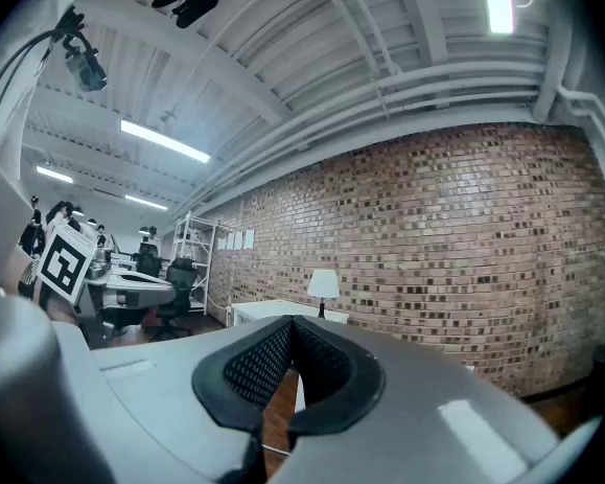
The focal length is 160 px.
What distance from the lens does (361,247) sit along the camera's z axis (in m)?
1.32

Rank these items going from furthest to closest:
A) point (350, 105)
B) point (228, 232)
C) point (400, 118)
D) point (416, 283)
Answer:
1. point (228, 232)
2. point (350, 105)
3. point (400, 118)
4. point (416, 283)

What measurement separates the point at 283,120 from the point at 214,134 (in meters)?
1.26

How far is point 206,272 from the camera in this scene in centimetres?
283.3

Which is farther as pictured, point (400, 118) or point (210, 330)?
point (210, 330)

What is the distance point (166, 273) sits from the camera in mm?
1836

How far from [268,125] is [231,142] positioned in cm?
69.5

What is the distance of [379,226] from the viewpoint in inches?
49.62

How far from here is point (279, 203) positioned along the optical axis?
202.2 cm

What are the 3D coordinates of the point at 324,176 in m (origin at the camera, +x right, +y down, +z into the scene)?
(0.252, -0.736, 1.689)

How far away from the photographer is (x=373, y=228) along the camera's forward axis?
1289mm

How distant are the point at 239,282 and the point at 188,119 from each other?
8.336ft

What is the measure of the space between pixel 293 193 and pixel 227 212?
165.3 cm

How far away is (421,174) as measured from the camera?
1.11 m

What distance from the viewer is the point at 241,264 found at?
88.21 inches

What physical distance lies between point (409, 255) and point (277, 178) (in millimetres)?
1881

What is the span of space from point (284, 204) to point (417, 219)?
57.21 inches

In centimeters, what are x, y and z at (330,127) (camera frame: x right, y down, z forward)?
(35.4, -136.5, 162.6)

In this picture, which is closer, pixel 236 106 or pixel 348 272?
pixel 348 272

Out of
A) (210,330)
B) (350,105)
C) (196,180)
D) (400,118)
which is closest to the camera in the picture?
(400,118)

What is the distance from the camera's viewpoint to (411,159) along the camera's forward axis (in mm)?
1174

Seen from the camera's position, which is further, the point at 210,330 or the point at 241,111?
the point at 210,330

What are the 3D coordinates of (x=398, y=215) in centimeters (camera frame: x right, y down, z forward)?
(78.5, -20.8, 118.3)
